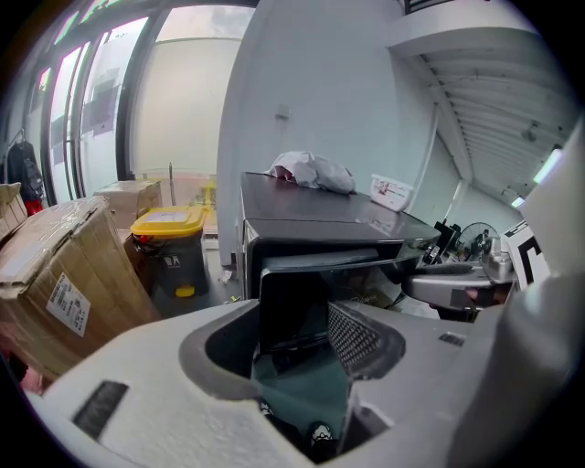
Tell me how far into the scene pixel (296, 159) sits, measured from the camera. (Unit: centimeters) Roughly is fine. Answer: 36 cm.
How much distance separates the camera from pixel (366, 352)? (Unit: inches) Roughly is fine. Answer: 2 in.
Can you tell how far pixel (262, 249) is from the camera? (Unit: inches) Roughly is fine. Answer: 5 in.
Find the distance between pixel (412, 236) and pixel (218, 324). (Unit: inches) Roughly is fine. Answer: 11 in.
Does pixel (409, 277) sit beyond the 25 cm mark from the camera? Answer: No.
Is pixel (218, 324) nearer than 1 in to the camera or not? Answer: No.
